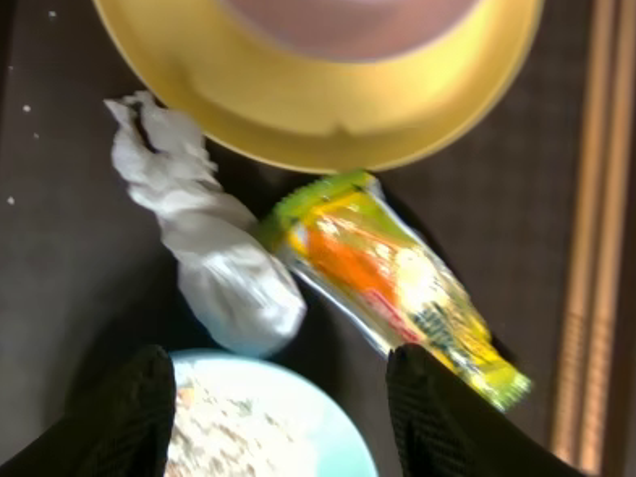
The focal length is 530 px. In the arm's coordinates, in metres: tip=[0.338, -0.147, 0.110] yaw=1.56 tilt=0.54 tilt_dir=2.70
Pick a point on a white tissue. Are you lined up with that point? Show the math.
White tissue: pixel (237, 285)
Where the gripper would land: (209, 291)
Error right in the image ≈ 0.008 m
Error up in the image ≈ 0.003 m
Image right, in the arm's axes = (cos(yaw), sin(yaw)) = (cos(1.56), sin(1.56)) = (0.011, 1.000)
Image up, in the arm's axes = (-sin(yaw), cos(yaw)) = (-1.000, 0.011)
Move = error right · image right + error up · image up = 0.008 · (0.011, 1.000) + 0.003 · (-1.000, 0.011) = (-0.003, 0.008) m
New position = tip + move = (0.338, -0.147) + (-0.003, 0.008) = (0.335, -0.139) m
Distance to move = √((-0.003)² + 0.008²) = 0.009 m
Lined up (within 0.02 m)? 0.009 < 0.02, so yes
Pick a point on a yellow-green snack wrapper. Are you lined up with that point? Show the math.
Yellow-green snack wrapper: pixel (334, 232)
Where the gripper would land: (209, 291)
Error right in the image ≈ 0.047 m
Error up in the image ≈ 0.021 m
Image right, in the arm's axes = (cos(yaw), sin(yaw)) = (cos(1.56), sin(1.56)) = (0.011, 1.000)
Image up, in the arm's axes = (-sin(yaw), cos(yaw)) = (-1.000, 0.011)
Move = error right · image right + error up · image up = 0.047 · (0.011, 1.000) + 0.021 · (-1.000, 0.011) = (-0.020, 0.047) m
New position = tip + move = (0.338, -0.147) + (-0.020, 0.047) = (0.318, -0.100) m
Distance to move = √((-0.020)² + 0.047²) = 0.051 m
Lined up (within 0.02 m)? 0.051 ≥ 0.02, so no
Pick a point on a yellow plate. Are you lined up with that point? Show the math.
Yellow plate: pixel (316, 115)
Where the gripper would land: (209, 291)
Error right in the image ≈ 0.043 m
Error up in the image ≈ 0.066 m
Image right, in the arm's axes = (cos(yaw), sin(yaw)) = (cos(1.56), sin(1.56)) = (0.011, 1.000)
Image up, in the arm's axes = (-sin(yaw), cos(yaw)) = (-1.000, 0.011)
Move = error right · image right + error up · image up = 0.043 · (0.011, 1.000) + 0.066 · (-1.000, 0.011) = (-0.066, 0.044) m
New position = tip + move = (0.338, -0.147) + (-0.066, 0.044) = (0.272, -0.103) m
Distance to move = √((-0.066)² + 0.044²) = 0.079 m
Lined up (within 0.02 m)? 0.079 ≥ 0.02, so no
